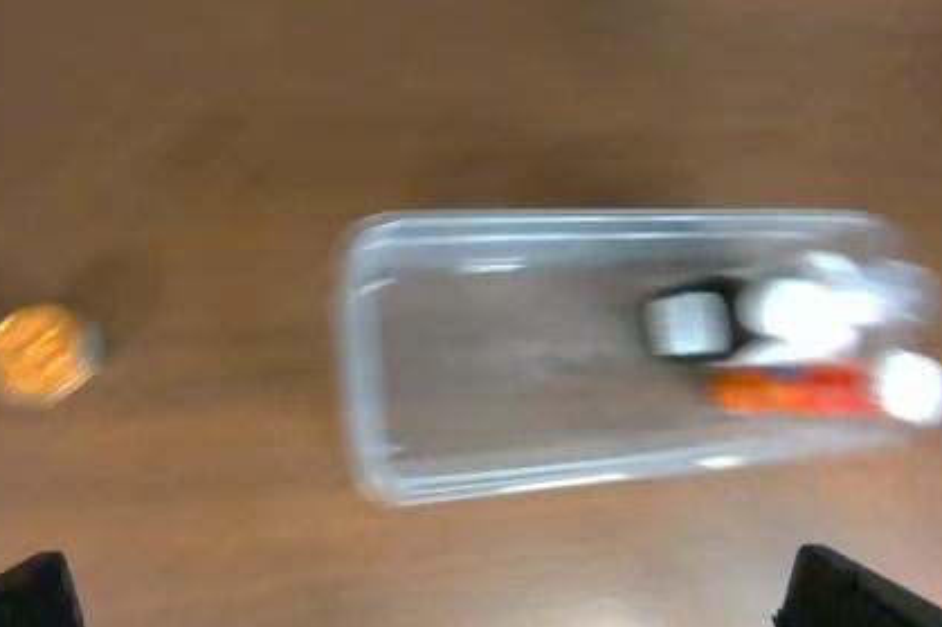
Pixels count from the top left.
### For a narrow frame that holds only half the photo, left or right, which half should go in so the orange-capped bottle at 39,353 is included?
left

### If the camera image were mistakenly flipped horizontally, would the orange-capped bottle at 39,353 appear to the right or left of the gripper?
right

